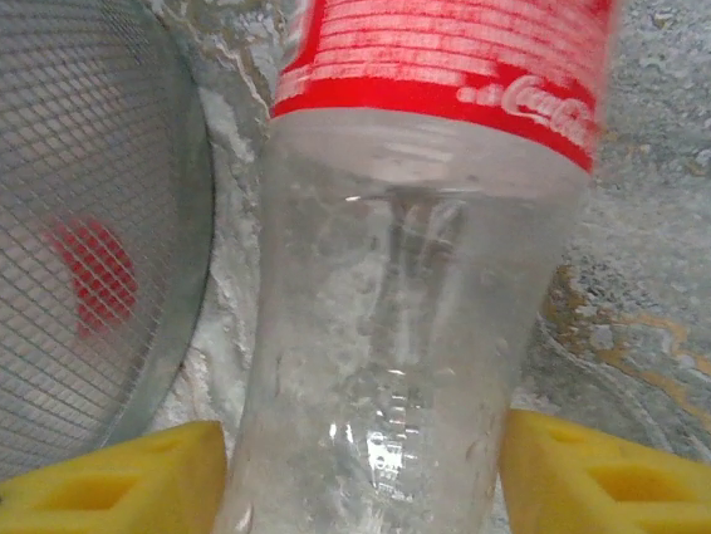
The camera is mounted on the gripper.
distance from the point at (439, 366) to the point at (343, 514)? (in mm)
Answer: 30 millimetres
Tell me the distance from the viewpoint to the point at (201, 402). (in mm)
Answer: 153 millimetres
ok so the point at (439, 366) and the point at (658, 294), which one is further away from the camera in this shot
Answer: the point at (658, 294)
